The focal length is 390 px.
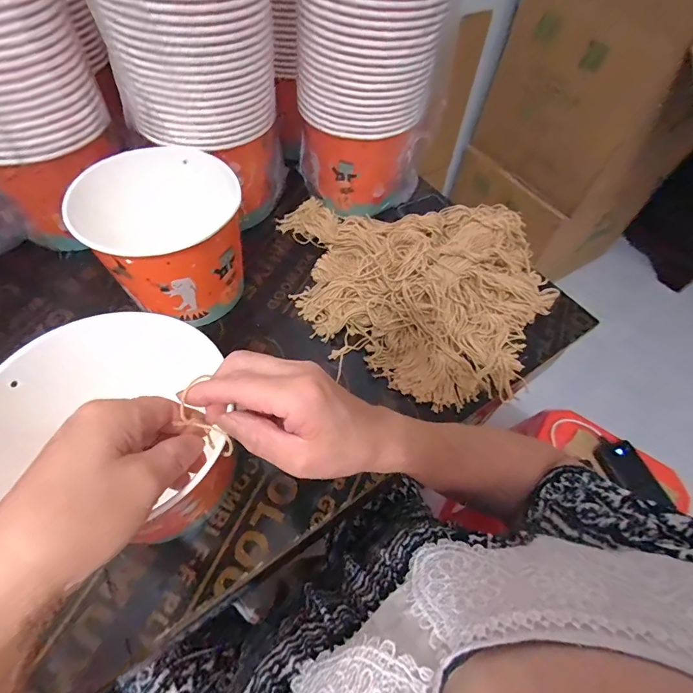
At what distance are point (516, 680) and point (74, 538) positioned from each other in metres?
0.205

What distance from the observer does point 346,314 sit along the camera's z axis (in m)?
0.456

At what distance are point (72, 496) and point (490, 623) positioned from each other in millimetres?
212

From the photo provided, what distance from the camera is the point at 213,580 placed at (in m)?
0.326

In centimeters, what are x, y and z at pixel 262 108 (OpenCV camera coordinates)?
(-9.9, -27.9, 45.3)

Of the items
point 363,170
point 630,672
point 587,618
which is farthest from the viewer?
point 363,170

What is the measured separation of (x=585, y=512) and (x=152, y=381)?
1.094 feet

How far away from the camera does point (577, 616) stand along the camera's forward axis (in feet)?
0.639

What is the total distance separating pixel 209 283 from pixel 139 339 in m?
0.135

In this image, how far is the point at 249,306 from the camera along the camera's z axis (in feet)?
1.604

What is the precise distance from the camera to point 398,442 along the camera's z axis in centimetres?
28.0

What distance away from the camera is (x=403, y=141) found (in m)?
0.510

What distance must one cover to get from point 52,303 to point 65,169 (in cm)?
15.7

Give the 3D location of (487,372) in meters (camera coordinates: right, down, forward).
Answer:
(0.161, 0.029, 0.442)

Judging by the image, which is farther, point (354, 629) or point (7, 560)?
point (354, 629)

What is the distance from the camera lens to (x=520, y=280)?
493 millimetres

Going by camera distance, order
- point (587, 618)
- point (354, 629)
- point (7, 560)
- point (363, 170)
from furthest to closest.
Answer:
point (363, 170), point (354, 629), point (587, 618), point (7, 560)

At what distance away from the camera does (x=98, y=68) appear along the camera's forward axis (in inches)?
17.33

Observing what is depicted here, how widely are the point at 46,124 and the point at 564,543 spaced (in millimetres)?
590

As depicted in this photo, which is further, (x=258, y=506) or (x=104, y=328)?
(x=258, y=506)

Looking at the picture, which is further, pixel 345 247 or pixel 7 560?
pixel 345 247

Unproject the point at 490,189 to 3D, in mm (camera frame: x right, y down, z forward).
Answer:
(517, -563, 1388)

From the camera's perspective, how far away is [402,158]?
0.535 metres
